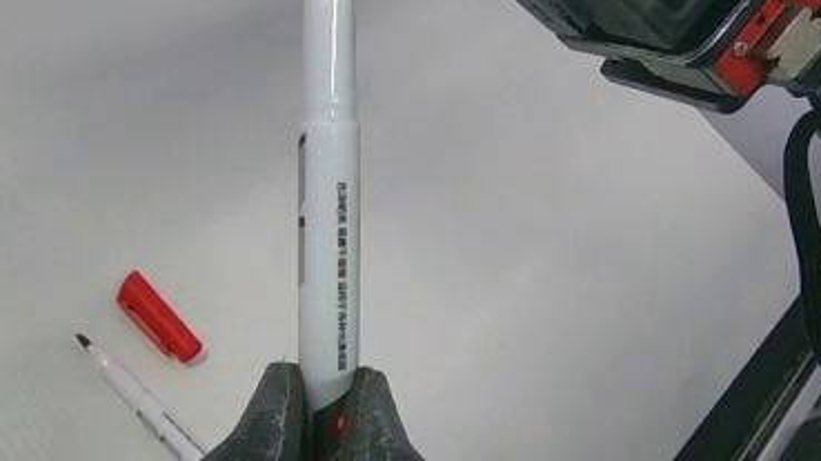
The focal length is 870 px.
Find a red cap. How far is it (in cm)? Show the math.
Pixel: (139, 299)
Endpoints: (122, 281), (192, 359)
Apparent size = √((192 - 122)² + (359 - 281)²) = 105 px
True size ≈ 4.2 cm
Distance from the camera = focal length · true size / apparent size = 870 · 4.2 / 105 = 34.8 cm
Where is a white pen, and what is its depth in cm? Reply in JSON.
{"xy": [332, 116], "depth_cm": 13.3}
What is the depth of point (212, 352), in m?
0.358
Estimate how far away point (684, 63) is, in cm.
13.1
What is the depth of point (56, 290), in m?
0.342
